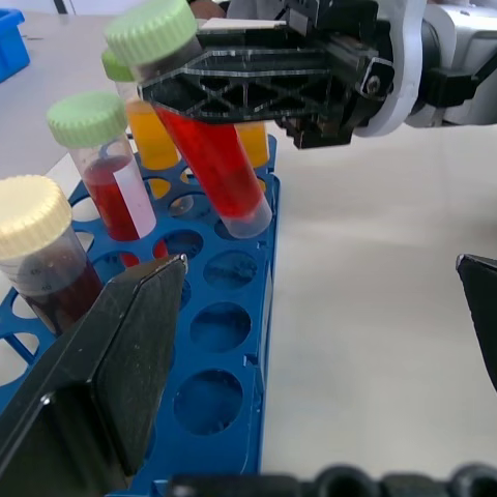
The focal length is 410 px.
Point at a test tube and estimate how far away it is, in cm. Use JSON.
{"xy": [15, 223], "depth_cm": 12.9}
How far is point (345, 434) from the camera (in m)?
0.190
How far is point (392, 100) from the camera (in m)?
0.177
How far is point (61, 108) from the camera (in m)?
0.182
